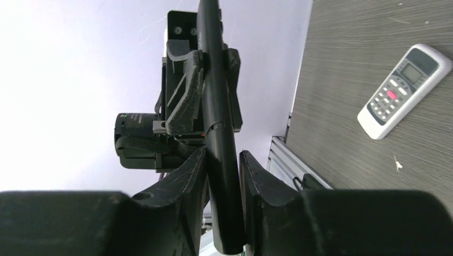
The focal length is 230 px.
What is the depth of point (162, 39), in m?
0.573
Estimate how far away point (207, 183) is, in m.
0.130
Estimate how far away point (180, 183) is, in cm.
8.7
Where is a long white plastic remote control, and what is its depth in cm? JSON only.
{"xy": [423, 66], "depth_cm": 27.5}
